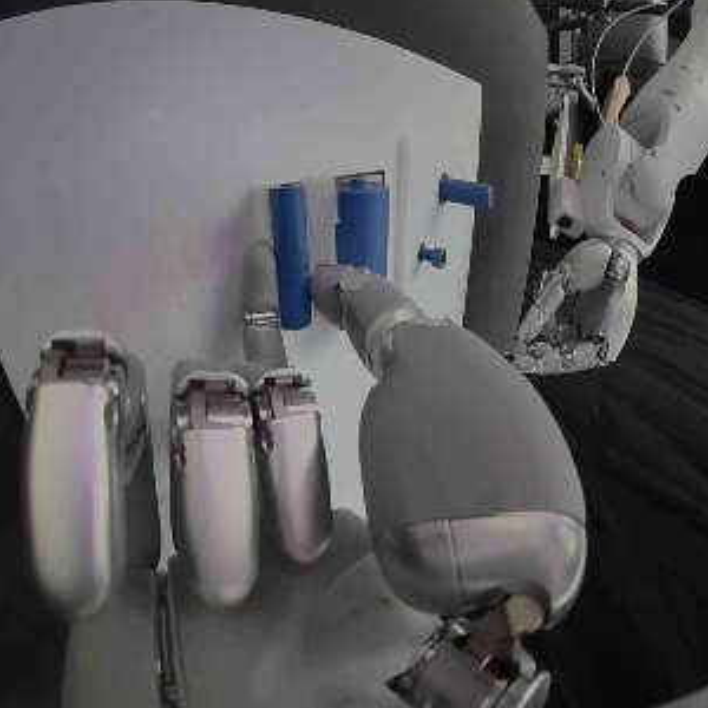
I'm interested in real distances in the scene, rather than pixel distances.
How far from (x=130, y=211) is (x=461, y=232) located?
0.957 feet

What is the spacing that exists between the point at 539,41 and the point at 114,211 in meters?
0.694

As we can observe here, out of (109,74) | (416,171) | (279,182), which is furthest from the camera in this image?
(416,171)

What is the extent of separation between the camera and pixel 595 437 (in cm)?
84.7

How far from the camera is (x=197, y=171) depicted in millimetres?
106

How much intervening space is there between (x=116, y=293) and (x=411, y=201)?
0.623ft

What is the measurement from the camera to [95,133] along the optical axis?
7.4cm

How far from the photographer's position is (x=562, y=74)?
952mm

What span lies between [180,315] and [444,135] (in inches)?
9.02

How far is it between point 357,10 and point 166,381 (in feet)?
0.621

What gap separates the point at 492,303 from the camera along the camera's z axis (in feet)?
1.568

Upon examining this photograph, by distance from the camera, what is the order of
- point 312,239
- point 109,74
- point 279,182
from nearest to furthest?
point 109,74, point 279,182, point 312,239

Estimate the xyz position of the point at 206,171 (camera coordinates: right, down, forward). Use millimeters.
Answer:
(-59, -58, 109)

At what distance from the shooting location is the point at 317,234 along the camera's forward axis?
0.162m

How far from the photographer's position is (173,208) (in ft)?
0.341

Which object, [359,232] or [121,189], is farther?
[359,232]

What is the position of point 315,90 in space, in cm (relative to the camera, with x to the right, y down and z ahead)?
(-1.8, -10.5, 13.5)

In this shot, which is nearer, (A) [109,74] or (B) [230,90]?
(A) [109,74]

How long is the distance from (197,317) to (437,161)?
8.08 inches

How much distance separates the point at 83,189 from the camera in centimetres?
7.7

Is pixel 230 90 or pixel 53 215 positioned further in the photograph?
pixel 230 90

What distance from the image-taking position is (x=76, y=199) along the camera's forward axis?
7.5cm

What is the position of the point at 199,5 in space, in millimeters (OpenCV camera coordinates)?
(-58, -108, 83)
